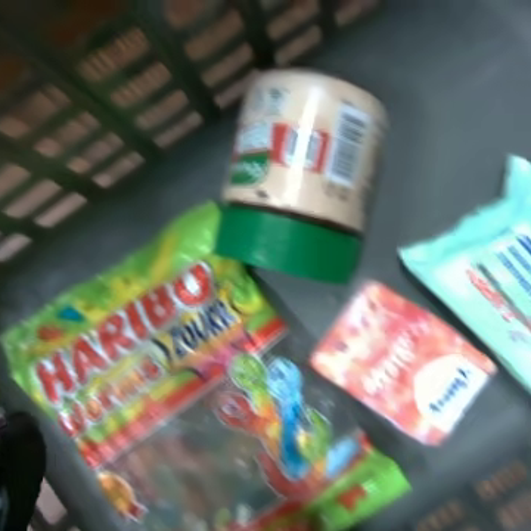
Moving the red packet at 401,362 which way, right or left, would make it more off-centre in the picture?
1) right
2) left
=> 1
Suppose the camera were aimed squarely at the green lid. Which way, right or left, should it pan to center the red packet at 401,362?
1) right
2) left
=> 1
Sorting detections by x ascending, would the Haribo bag at 158,354 come before or after an object sitting exactly at the image centre?
1) before
2) after
=> 1
